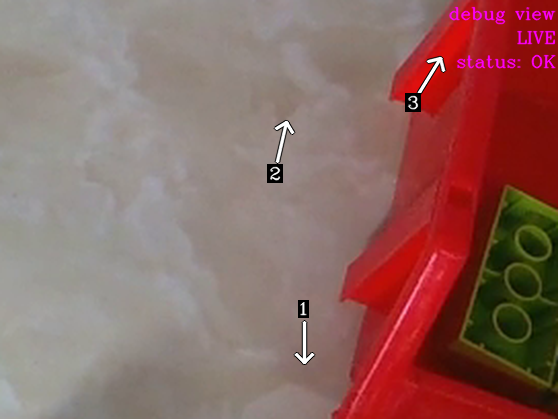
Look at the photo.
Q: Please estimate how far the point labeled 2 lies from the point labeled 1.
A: 94 mm
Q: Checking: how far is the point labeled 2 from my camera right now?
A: 319 mm
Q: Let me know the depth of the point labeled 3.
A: 305 mm
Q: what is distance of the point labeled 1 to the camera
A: 279 mm
